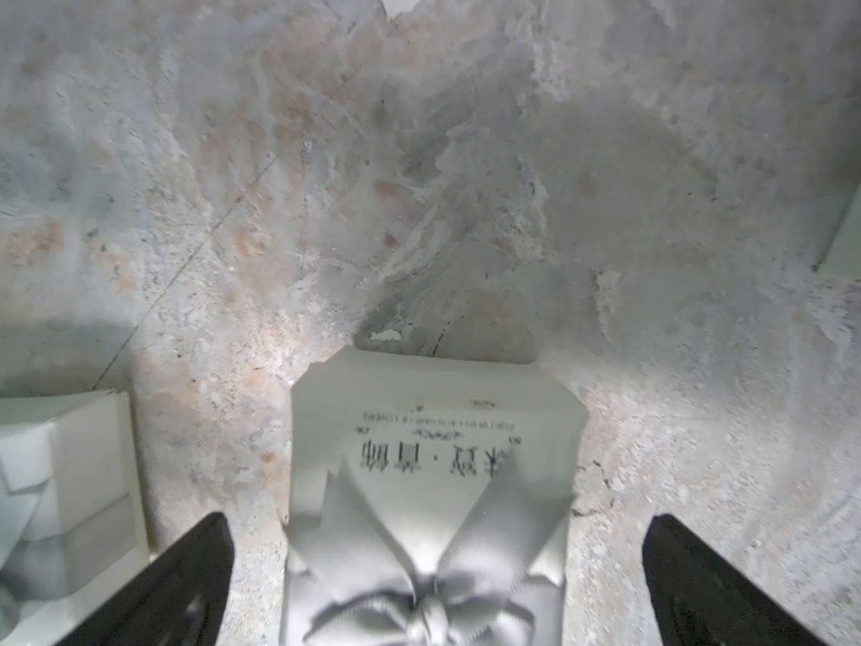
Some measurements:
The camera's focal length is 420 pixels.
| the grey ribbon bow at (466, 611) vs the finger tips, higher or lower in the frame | lower |
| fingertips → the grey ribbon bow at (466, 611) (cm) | 2.1 |
